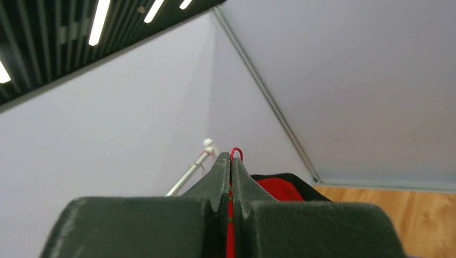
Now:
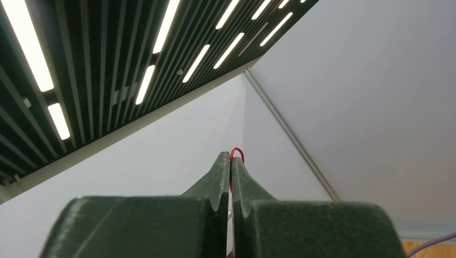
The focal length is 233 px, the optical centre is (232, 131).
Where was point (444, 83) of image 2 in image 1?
[423, 37]
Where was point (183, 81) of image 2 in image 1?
[145, 21]
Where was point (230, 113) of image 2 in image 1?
[197, 58]
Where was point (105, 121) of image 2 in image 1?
[54, 64]
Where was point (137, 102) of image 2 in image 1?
[91, 43]
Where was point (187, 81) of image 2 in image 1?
[151, 22]
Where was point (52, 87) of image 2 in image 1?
out of view
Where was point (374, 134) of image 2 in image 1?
[345, 89]
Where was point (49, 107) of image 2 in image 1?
out of view
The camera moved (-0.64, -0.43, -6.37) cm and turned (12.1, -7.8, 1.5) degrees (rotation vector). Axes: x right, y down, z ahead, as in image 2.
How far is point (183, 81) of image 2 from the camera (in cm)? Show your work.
Same point in image 1: (145, 21)
Lens distortion: small
With the camera's turn undone = (145, 21) rotated by (-12.1, 7.8, -1.5) degrees = (182, 81)
Shift in x = 182 − 183 = -1 px, too small to triangulate
Depth by eye ≈ 416.9 cm
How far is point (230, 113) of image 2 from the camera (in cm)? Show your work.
Same point in image 1: (197, 58)
Lens distortion: small
With the camera's turn undone = (197, 58) rotated by (-12.1, 7.8, -1.5) degrees = (229, 110)
Shift in y = 110 − 113 = -3 px, too small to triangulate
Depth by eye ≈ 100.3 cm
